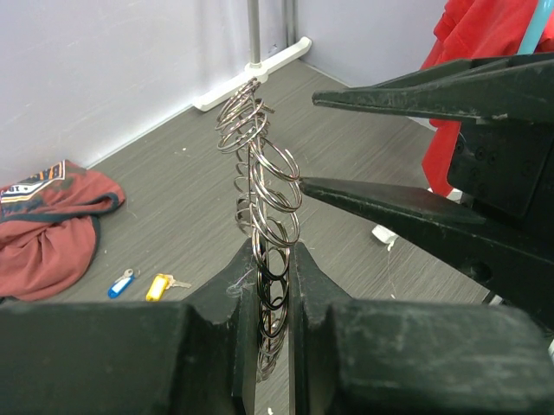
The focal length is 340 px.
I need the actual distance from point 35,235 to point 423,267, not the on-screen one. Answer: 62.5 cm
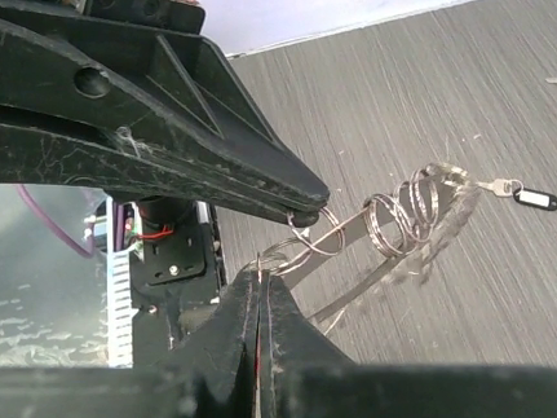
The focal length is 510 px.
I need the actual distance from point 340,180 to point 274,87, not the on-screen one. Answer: 18.8 cm
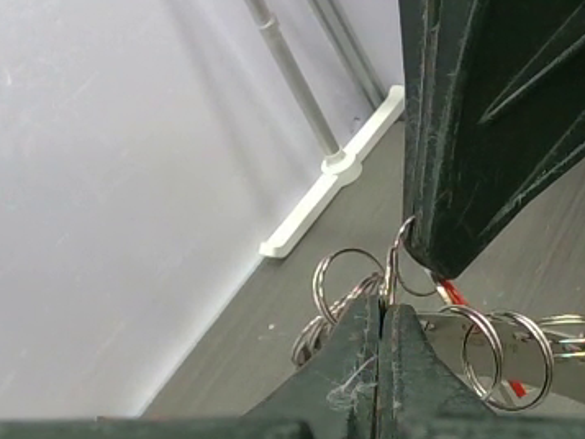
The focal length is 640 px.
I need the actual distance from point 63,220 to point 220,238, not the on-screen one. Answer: 21.3 cm
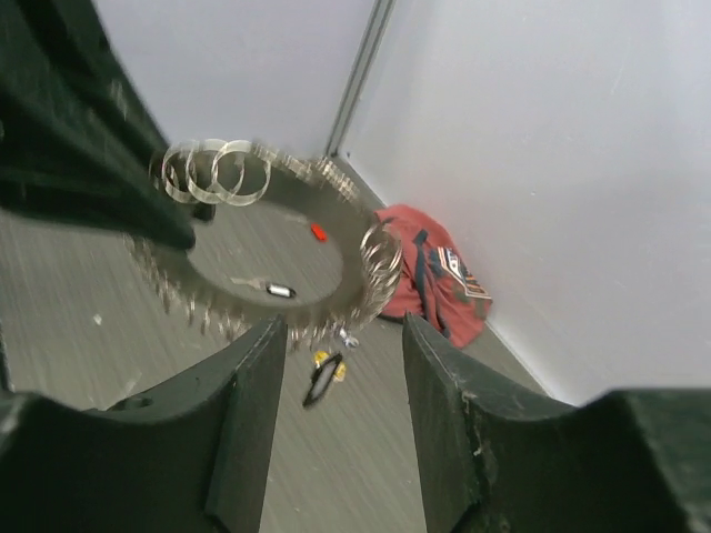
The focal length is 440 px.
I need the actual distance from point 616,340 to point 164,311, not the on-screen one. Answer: 66.9 cm
